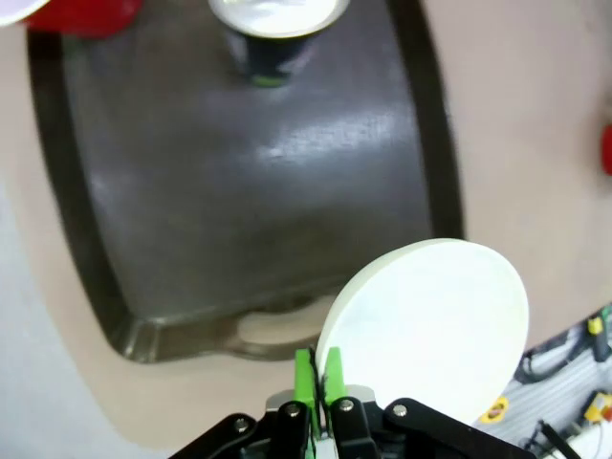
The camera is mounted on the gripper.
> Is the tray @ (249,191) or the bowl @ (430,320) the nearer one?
The bowl.
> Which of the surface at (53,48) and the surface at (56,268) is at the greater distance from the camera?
The surface at (56,268).
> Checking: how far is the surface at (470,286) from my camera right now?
152mm.
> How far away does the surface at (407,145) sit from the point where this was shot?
245mm.
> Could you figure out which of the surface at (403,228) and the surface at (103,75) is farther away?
The surface at (403,228).
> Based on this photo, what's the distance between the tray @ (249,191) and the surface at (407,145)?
122mm.
